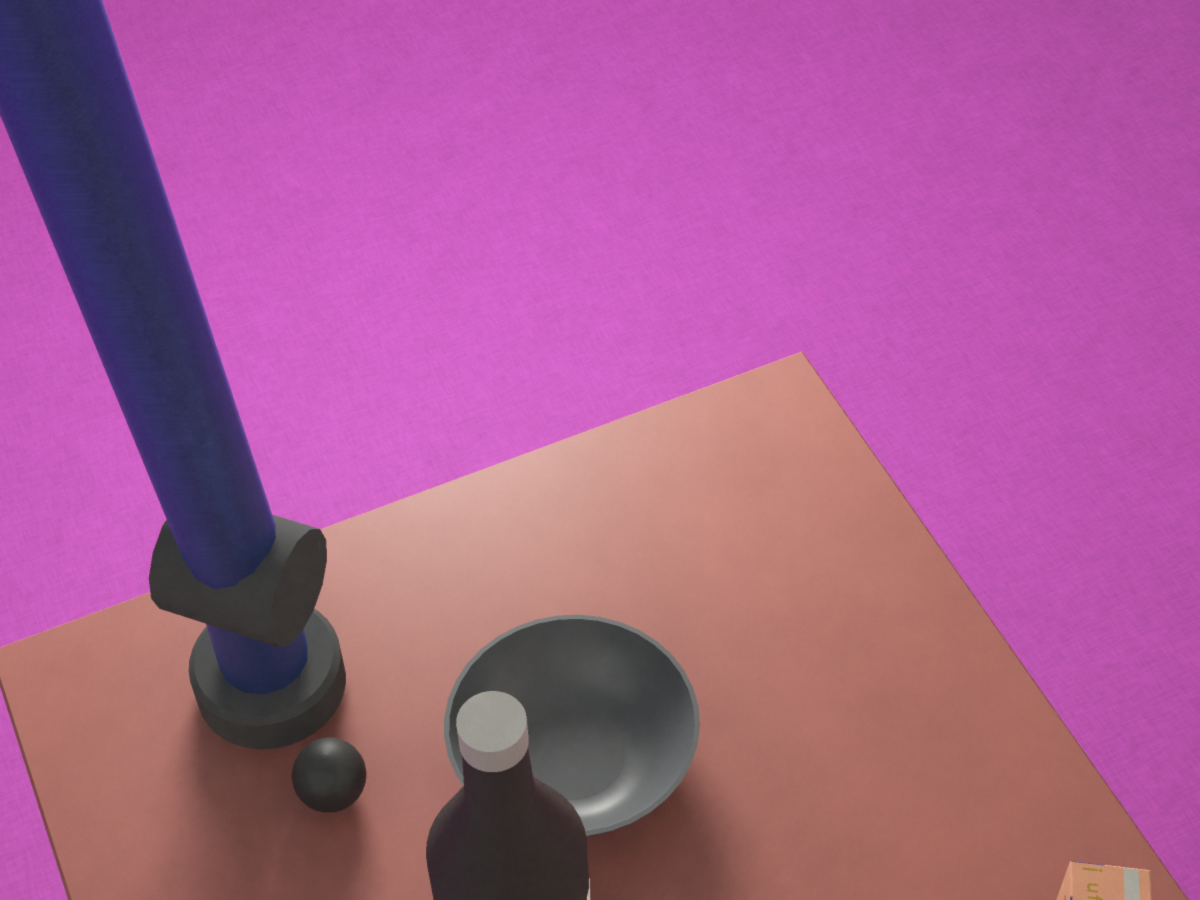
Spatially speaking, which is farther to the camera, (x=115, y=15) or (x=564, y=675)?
(x=115, y=15)

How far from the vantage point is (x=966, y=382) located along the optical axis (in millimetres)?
2335

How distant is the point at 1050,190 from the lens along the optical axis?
2.530 metres

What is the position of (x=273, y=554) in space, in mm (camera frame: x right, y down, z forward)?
(-177, 57, 1083)

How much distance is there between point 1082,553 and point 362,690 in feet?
3.855

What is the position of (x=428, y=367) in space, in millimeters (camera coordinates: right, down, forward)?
(-203, -97, 2365)

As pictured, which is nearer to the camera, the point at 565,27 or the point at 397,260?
the point at 397,260

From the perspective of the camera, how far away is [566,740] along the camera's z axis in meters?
1.185

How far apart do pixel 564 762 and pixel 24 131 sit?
531 mm

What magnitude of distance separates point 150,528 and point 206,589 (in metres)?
1.171

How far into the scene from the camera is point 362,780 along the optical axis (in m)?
1.147

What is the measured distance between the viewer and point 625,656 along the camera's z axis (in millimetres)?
1196

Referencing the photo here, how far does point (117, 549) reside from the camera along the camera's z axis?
2.208 metres

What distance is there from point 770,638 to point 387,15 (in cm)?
174.3

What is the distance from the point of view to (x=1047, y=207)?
2511mm

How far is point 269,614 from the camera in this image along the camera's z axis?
108.1 centimetres
